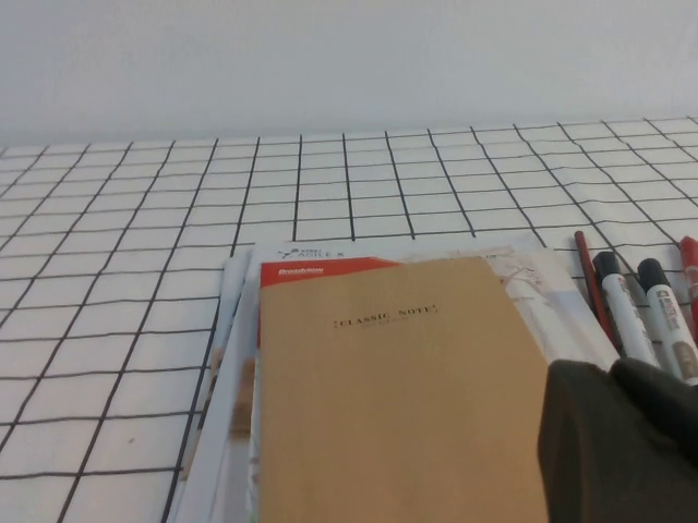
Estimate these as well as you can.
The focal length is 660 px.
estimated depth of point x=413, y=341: 34.4cm
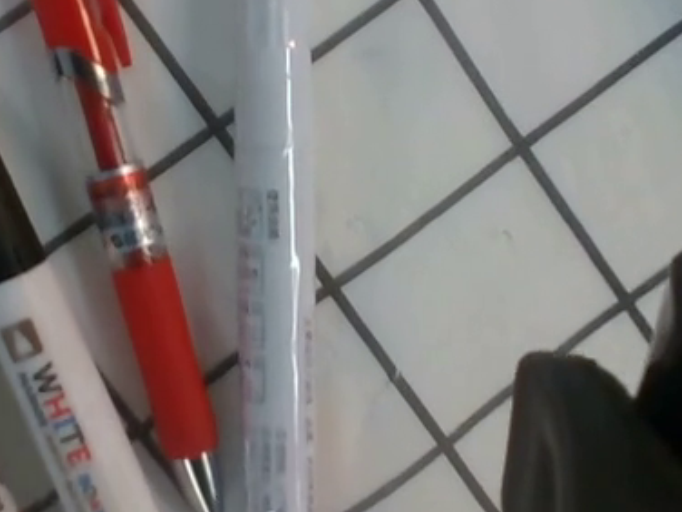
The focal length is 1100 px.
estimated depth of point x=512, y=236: 22.4cm
